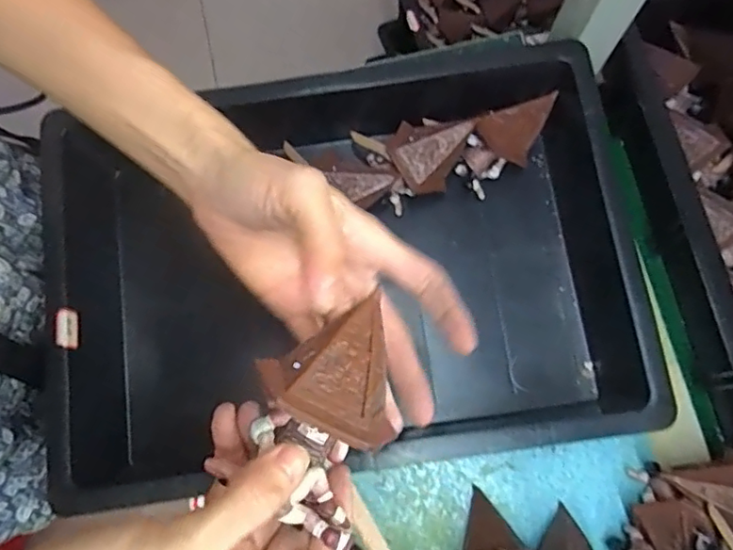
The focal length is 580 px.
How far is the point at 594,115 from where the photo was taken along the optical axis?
45.3 cm

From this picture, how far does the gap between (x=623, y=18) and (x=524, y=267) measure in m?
0.21

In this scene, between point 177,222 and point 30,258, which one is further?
point 177,222

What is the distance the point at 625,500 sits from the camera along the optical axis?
0.48m

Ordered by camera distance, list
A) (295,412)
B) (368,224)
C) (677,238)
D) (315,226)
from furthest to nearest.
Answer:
(677,238) → (368,224) → (315,226) → (295,412)

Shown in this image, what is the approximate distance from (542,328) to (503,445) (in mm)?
138

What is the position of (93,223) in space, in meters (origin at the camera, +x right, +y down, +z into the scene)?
(-0.262, -0.049, 0.556)

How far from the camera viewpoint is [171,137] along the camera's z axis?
11.20 inches

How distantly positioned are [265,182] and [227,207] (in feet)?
0.10

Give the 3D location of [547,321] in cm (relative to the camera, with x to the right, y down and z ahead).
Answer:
(16.1, 4.1, 51.2)

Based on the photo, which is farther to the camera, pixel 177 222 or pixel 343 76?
pixel 177 222

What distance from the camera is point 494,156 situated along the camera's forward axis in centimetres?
51.5

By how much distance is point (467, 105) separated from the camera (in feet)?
1.65

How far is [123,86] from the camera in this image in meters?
0.28

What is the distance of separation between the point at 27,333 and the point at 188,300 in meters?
0.14

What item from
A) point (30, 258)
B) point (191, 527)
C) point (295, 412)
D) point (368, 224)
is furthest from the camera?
point (30, 258)

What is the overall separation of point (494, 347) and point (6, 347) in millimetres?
385

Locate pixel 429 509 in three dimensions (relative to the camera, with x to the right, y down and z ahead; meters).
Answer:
(0.053, 0.198, 0.488)

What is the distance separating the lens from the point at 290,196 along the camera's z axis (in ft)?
0.82

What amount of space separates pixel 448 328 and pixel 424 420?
4.8cm

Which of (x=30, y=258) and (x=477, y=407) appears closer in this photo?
(x=30, y=258)

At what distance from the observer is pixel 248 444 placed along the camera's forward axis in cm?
24.9

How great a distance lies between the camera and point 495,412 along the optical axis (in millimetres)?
495
